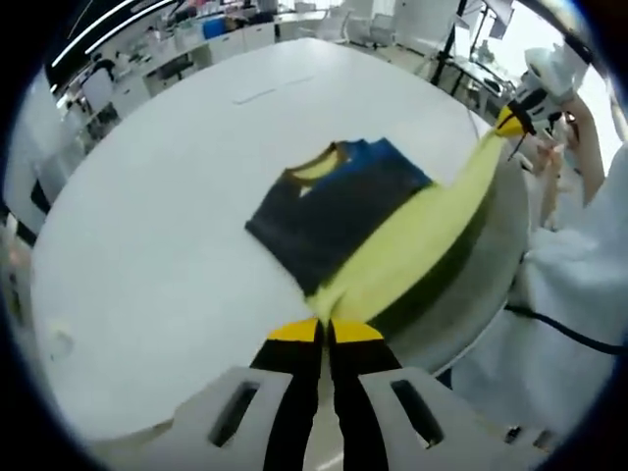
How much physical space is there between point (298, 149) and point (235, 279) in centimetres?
28.0

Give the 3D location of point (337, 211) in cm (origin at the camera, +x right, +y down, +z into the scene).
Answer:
(2.5, -3.2, 34.2)

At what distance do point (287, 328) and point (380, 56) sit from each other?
4.18 m

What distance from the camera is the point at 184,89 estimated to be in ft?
1.96

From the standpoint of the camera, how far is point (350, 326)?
100mm

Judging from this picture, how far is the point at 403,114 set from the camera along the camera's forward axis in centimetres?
49.4

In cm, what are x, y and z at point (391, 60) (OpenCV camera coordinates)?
(120.9, -297.6, 258.4)

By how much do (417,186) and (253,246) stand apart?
31.7 centimetres

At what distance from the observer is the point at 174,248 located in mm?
307

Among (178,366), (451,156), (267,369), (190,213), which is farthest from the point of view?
(451,156)

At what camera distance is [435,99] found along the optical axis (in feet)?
1.87

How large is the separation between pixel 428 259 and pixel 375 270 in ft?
0.16

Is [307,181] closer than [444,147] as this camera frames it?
Yes

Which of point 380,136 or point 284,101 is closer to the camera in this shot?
point 380,136

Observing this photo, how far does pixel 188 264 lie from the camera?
0.30 metres

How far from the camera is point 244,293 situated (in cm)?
28.4

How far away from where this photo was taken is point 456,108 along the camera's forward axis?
563 mm

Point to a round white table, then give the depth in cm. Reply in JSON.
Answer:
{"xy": [167, 226], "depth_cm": 32.6}
